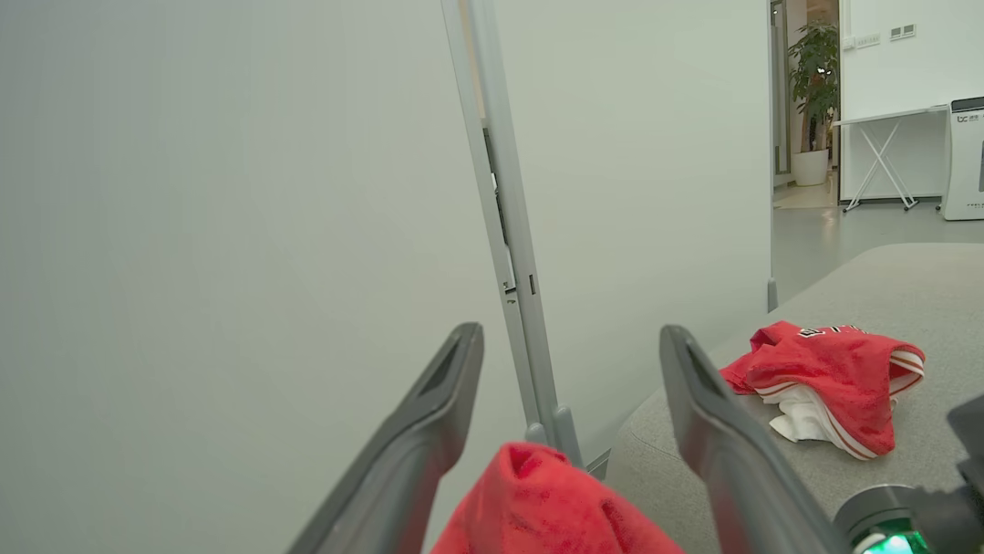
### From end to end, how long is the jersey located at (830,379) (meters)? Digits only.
0.181

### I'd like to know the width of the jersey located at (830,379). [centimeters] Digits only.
12.5

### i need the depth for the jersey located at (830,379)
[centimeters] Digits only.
43.8

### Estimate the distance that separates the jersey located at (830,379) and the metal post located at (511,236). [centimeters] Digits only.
49.2

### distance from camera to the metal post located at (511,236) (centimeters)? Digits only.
73.2

